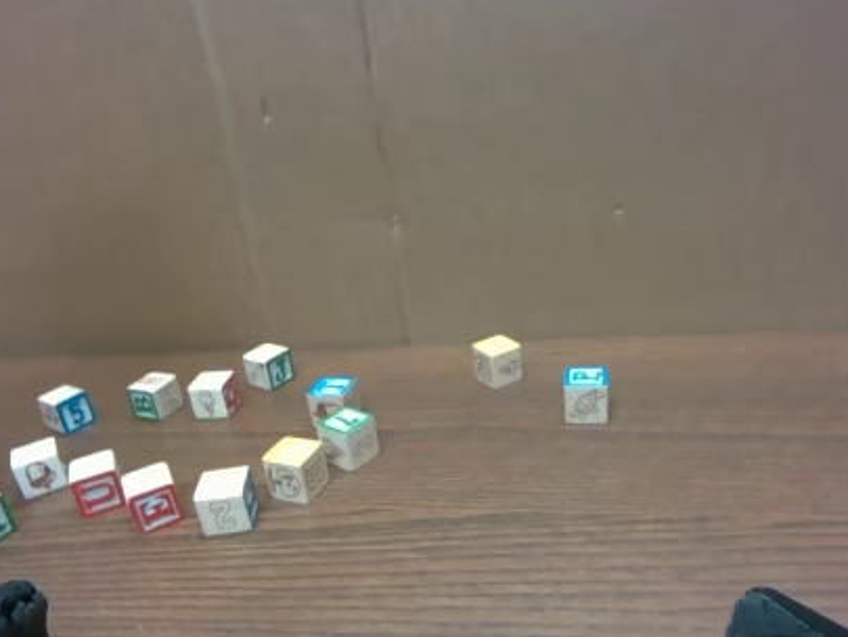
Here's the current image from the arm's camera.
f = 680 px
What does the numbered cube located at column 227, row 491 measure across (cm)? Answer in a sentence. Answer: Side to side, the width of the numbered cube located at column 227, row 491 is about 3.6 centimetres.
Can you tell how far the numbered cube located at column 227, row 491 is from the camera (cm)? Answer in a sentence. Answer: Looking through the camera, the numbered cube located at column 227, row 491 is about 41.4 centimetres away.
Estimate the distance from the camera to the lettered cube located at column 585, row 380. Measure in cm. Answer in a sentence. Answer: The z-distance from the camera to the lettered cube located at column 585, row 380 is 47.5 centimetres.
